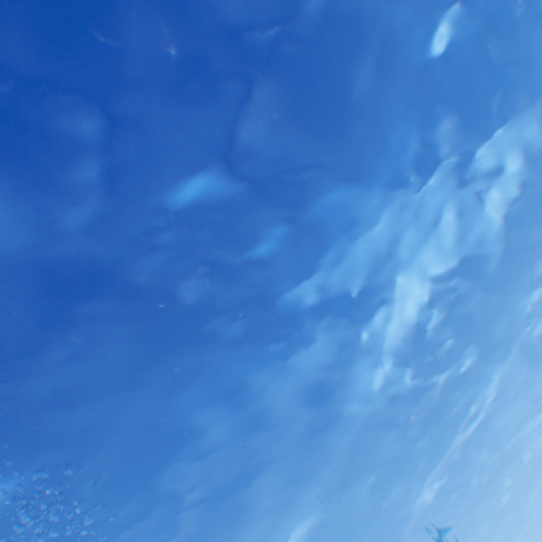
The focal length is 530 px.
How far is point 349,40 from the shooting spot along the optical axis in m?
10.5

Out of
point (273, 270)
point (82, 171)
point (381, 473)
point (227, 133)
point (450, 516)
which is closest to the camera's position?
point (82, 171)

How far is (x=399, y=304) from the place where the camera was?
15.7 meters

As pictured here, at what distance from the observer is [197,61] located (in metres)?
8.94

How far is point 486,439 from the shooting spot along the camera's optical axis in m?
26.0

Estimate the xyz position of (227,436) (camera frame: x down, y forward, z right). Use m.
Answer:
(4.47, 13.73, -1.17)

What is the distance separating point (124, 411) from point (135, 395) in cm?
46

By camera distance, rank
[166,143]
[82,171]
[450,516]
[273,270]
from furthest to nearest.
[450,516], [273,270], [166,143], [82,171]

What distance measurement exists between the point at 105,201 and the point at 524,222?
1423cm

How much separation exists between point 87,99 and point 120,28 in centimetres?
111

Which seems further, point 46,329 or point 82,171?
point 46,329

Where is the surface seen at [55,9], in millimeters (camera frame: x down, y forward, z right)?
(-3482, 7471, -2912)

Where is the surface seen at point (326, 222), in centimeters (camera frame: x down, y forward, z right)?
(-106, 1230, 127)

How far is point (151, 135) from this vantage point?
9000 millimetres

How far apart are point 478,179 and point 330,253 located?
5.32 meters

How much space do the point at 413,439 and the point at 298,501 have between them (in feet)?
19.3

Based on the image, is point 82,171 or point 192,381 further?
point 192,381

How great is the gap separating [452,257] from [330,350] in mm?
4880

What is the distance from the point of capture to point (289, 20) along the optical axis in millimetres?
9583

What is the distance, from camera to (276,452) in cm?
1546

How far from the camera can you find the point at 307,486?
17555mm

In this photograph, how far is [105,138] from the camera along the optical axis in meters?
8.58

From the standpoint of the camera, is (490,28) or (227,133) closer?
(227,133)
